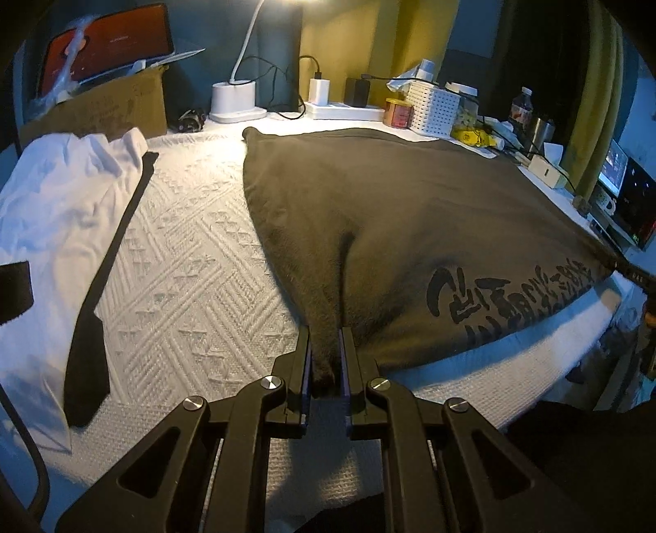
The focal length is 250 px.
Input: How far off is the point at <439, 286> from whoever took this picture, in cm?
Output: The point at <439, 286> lies at roughly 15.8 cm from the camera.
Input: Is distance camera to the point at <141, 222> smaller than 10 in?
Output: Yes.
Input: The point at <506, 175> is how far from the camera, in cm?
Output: Relative to the camera, the point at <506, 175> sits at a depth of 35.2 cm.
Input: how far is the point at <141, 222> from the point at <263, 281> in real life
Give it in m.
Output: In the real scene, the point at <263, 281> and the point at <141, 222> are separated by 0.134 m, point to point.
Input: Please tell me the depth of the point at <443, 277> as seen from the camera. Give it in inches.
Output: The point at <443, 277> has a depth from the camera of 6.4 in.
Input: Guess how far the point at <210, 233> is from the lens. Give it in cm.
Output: The distance from the camera to the point at <210, 233> is 17.5 cm.
